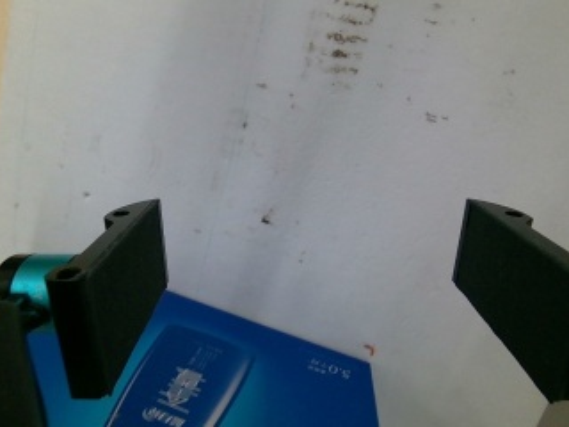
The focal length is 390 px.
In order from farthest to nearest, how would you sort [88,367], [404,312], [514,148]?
1. [404,312]
2. [514,148]
3. [88,367]

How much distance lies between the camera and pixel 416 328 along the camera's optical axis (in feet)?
1.021

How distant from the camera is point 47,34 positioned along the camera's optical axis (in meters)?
0.305

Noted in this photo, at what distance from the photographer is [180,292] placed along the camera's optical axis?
1.083 feet

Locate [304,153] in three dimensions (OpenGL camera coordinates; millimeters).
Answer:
(16, 46, -297)

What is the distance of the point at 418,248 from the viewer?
299 mm

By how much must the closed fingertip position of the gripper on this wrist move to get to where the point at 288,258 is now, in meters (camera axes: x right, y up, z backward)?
(-0.004, -0.029, -0.200)

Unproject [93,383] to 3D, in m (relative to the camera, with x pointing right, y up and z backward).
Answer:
(-0.036, -0.032, -0.072)

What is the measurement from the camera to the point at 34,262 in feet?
0.260

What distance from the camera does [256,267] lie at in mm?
318

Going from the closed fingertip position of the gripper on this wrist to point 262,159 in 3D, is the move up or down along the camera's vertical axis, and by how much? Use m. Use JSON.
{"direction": "up", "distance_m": 0.050}

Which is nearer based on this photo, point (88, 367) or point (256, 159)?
point (88, 367)

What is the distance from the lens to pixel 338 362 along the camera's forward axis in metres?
0.305

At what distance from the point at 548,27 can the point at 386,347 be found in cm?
26.0

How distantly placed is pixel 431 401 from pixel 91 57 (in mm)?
394

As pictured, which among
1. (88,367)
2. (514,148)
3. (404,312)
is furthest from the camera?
(404,312)

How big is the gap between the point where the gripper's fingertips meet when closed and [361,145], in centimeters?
19.3

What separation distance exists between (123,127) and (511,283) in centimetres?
30.1

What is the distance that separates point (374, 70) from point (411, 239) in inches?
5.09

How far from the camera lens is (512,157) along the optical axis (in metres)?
0.280

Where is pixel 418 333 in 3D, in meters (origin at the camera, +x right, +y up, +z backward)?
(0.108, -0.097, -0.312)

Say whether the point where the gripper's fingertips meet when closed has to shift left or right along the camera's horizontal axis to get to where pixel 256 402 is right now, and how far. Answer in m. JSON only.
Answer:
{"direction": "left", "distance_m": 0.024}

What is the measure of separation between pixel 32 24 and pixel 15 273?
1.041ft

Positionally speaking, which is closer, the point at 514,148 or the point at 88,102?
the point at 514,148

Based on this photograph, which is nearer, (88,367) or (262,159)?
(88,367)

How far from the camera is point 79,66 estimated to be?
0.306 meters

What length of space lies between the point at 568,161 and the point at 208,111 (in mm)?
265
